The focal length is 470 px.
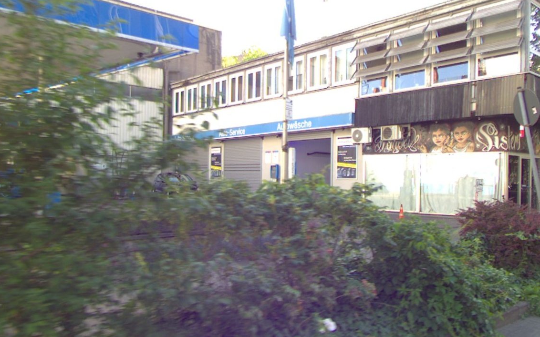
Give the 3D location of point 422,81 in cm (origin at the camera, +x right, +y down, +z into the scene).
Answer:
(552, -302, 1739)

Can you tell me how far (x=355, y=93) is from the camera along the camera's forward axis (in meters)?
19.5

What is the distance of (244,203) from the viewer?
11.8ft

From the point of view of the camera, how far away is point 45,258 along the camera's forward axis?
615 cm

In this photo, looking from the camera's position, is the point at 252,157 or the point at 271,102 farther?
the point at 252,157

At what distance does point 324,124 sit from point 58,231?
18.2 metres

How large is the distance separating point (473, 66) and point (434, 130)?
113 inches

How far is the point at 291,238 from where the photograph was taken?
16.0 ft

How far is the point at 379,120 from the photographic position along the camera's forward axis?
60.4ft

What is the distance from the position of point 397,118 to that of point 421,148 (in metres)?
1.51

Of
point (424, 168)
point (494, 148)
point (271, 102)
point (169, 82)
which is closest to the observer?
point (494, 148)

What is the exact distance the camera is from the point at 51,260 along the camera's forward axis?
6.25 m

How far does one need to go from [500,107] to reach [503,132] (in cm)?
184

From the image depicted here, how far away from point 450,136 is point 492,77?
2799 mm

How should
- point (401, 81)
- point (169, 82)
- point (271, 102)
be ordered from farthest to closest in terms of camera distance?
point (169, 82)
point (271, 102)
point (401, 81)

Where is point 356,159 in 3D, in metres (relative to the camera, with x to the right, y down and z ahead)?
(3.59, -0.33, 19.91)

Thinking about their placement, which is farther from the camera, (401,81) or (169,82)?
(169,82)

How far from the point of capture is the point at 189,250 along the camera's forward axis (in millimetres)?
7678

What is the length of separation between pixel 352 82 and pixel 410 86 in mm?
2724

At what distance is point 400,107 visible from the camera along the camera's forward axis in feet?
58.1

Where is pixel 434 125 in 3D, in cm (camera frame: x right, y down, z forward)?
(611, -152, 1787)

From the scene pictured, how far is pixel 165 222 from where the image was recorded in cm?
315
